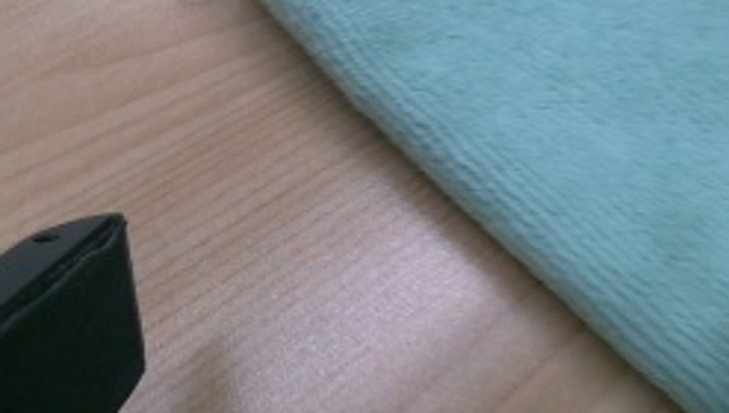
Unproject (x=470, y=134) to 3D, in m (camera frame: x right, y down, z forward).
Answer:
(0.021, -0.014, 0.127)

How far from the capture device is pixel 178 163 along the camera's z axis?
0.136 meters

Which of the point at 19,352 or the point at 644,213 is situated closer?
the point at 19,352

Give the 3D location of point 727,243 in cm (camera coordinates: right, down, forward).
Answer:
(6.1, 0.6, 10.4)

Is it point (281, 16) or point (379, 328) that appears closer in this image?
point (379, 328)

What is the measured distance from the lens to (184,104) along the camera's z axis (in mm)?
143

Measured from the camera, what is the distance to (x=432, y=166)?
129mm

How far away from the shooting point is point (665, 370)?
0.324 ft

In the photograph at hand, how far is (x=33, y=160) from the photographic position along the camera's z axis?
0.450ft

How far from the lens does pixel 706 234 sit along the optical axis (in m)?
0.104

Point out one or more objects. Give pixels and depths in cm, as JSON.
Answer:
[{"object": "cloth", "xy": [692, 84], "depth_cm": 12.8}]

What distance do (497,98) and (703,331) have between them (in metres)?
0.059

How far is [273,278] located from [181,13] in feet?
0.235

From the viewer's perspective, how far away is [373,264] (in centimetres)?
12.5

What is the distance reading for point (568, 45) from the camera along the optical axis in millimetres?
133

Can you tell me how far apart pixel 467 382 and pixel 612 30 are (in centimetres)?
8.1

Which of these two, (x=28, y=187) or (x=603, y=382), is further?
(x=28, y=187)
